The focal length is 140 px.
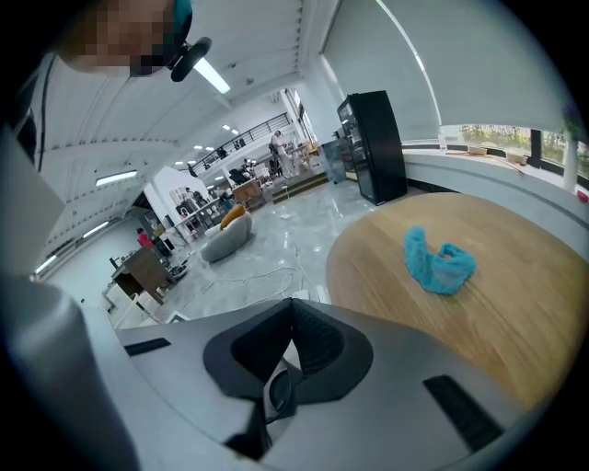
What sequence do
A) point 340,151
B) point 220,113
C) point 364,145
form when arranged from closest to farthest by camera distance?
point 364,145 < point 340,151 < point 220,113

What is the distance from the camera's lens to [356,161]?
4.330 feet

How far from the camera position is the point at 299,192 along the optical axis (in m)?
3.182

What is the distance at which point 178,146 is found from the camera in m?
2.871

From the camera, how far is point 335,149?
2.297 m

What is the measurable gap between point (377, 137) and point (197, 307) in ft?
7.333

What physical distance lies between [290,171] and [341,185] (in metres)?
2.499

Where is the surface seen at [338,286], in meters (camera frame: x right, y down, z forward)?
(0.076, 0.093, 0.225)

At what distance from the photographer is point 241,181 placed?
4.099m

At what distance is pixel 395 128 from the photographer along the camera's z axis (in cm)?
90.7

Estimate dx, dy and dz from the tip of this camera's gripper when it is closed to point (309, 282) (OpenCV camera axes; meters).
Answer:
(0.104, 0.262, 0.728)

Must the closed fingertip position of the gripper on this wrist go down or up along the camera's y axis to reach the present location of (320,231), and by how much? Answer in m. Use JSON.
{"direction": "up", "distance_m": 0.065}

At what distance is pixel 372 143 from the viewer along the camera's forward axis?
100.0 centimetres

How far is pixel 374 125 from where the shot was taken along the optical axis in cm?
92.1

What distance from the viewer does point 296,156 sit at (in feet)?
14.857

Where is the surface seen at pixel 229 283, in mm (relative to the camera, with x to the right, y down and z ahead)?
(-601, 478, 1183)

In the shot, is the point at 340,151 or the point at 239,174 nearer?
the point at 340,151

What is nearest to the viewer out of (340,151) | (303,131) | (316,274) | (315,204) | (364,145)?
(316,274)

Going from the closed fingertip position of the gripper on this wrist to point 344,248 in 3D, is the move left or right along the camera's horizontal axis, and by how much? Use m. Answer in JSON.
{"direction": "right", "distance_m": 0.120}

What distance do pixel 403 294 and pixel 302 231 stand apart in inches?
52.52

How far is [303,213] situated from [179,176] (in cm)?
647.4

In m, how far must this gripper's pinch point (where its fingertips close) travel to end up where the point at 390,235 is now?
0.273

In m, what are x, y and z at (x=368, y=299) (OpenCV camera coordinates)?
(0.110, 0.099, 0.180)

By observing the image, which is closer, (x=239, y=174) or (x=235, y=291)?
(x=235, y=291)

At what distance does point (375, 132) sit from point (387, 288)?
1.349m

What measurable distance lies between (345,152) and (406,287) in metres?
2.784
